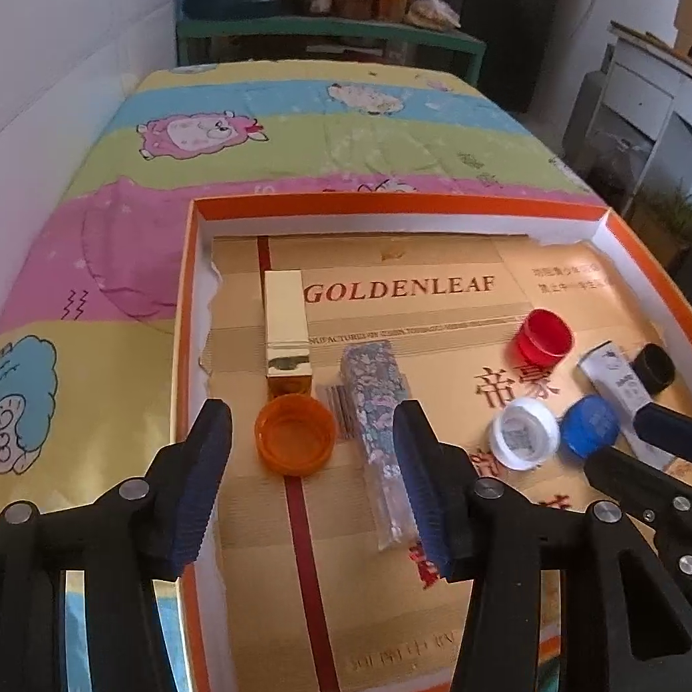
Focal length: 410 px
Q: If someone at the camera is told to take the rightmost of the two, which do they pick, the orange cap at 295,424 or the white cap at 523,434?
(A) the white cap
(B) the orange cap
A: (A)
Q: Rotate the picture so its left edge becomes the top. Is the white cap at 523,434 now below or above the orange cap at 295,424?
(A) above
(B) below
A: (B)
